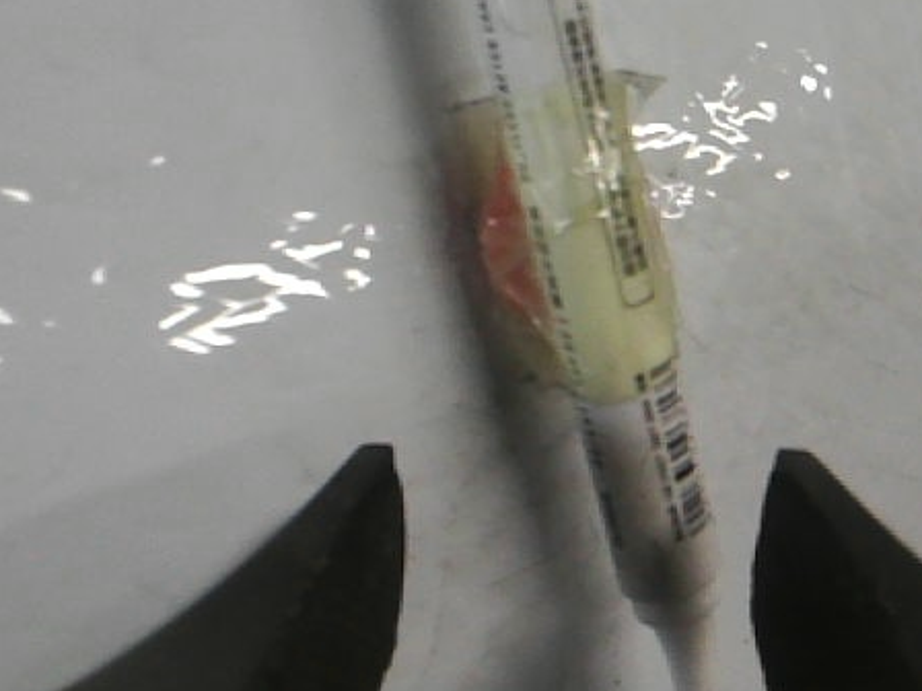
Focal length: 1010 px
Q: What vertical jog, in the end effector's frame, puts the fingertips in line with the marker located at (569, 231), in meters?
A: 0.026 up
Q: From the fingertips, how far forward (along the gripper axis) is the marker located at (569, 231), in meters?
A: 0.024
